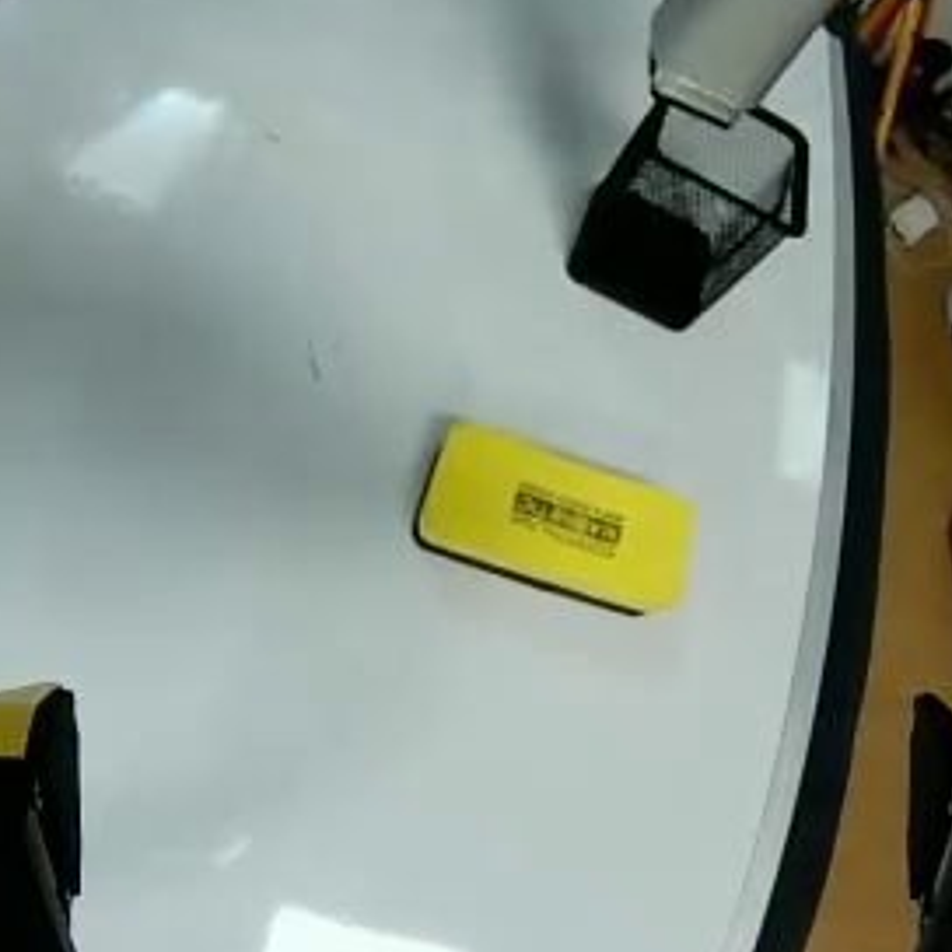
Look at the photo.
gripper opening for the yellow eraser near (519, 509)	50 millimeters
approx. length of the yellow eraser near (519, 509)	110 millimeters
